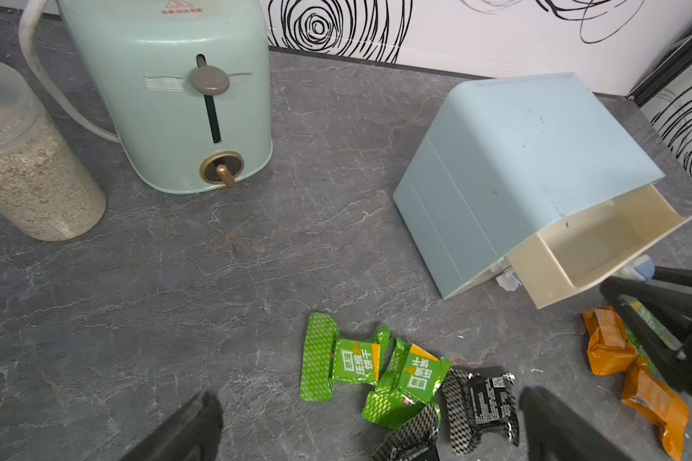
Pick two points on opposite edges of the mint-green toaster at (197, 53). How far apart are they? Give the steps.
True span ≈ 12.5 cm
Edges: (102, 98), (264, 22)
Span in pixels = √((264 - 102)² + (98 - 22)²) = 179 px
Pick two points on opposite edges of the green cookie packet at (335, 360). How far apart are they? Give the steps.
True span ≈ 7.1 cm
Edges: (302, 354), (381, 370)
Span in pixels = √((381 - 302)² + (370 - 354)²) = 81 px
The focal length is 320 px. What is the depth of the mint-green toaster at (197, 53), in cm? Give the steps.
Depth = focal length × true span / span in pixels = 320 × 12.5 / 179 = 22.3 cm
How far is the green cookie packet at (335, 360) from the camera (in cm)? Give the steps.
Depth = focal length × true span / span in pixels = 320 × 7.1 / 81 = 28.0 cm
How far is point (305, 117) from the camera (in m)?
0.424
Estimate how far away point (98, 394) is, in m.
0.236
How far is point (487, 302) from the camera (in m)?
0.365
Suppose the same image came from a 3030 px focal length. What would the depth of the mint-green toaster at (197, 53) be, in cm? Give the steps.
Depth = focal length × true span / span in pixels = 3030 × 12.5 / 179 = 211.6 cm
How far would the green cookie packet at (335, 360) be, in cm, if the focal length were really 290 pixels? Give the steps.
Depth = focal length × true span / span in pixels = 290 × 7.1 / 81 = 25.4 cm
